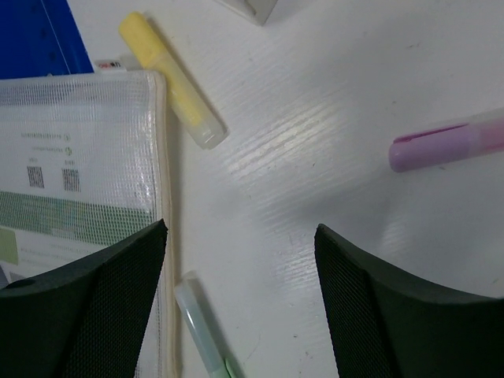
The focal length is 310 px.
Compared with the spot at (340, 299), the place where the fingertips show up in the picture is higher.
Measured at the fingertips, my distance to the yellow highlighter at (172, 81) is 5.4 inches.
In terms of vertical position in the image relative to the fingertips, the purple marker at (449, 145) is further up.
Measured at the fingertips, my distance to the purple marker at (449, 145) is 5.1 inches.
